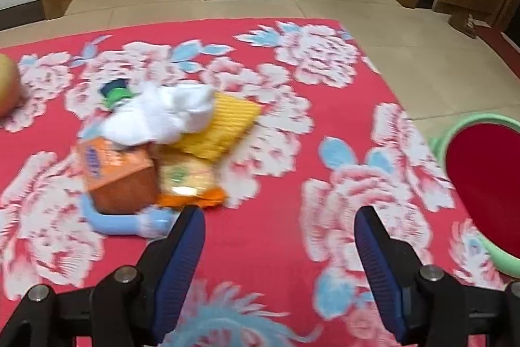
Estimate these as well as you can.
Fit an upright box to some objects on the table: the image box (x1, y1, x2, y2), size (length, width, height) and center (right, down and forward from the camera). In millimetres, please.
brown box: [76, 137, 158, 215]; [56, 44, 48]; [-99, 8, 215] mm

